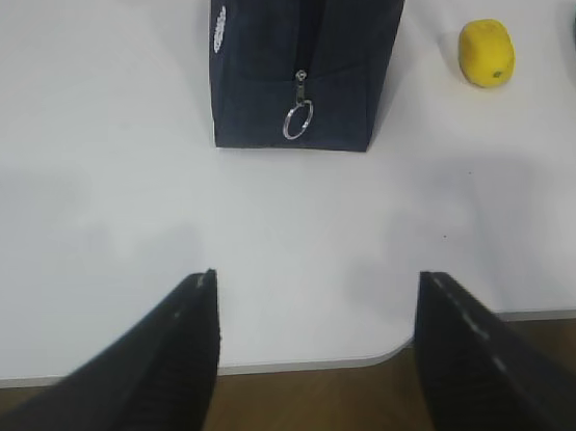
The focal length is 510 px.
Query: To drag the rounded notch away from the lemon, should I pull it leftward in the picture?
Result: yes
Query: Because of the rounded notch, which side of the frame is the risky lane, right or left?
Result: right
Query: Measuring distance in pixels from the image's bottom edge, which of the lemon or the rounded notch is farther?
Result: the lemon
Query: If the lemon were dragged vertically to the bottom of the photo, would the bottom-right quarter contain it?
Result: yes
